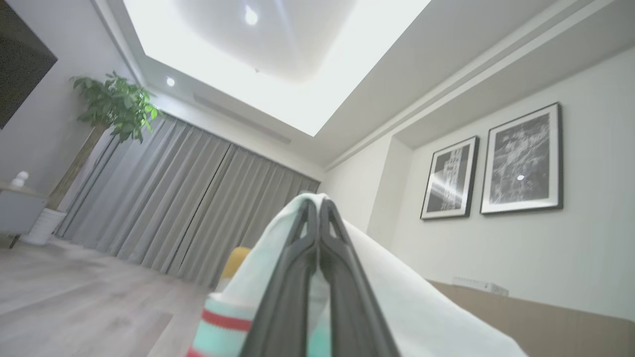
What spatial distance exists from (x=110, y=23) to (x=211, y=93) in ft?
3.884

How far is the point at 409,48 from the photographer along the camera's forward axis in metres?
1.755

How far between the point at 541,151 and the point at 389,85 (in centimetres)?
126.6

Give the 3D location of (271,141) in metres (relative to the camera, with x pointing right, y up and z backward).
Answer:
(-0.730, 0.759, -3.864)

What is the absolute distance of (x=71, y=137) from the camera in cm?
242.0

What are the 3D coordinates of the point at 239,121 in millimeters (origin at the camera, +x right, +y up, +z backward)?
(-1157, 1020, -3629)

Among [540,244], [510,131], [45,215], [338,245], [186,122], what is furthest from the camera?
[186,122]

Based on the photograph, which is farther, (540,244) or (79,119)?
(79,119)

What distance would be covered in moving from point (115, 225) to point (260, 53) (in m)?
2.754

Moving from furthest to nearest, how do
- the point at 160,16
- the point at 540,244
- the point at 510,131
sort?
the point at 160,16 → the point at 510,131 → the point at 540,244

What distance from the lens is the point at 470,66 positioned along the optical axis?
5.383 feet

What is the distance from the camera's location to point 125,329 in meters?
1.420

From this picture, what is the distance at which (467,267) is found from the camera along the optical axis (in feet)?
4.488

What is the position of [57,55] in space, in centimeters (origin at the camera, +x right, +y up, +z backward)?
(-218.6, 112.5, -189.5)

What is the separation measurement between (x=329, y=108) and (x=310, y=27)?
2.949ft

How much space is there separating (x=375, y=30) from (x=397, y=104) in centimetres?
70.8

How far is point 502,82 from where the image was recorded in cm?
146.6

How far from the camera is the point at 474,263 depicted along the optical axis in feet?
4.395

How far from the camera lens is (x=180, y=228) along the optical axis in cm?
324.6

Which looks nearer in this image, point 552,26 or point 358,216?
point 552,26

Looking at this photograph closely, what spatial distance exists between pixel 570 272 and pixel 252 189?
3432 millimetres

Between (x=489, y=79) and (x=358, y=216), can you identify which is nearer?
(x=489, y=79)

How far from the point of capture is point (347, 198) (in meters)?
2.740
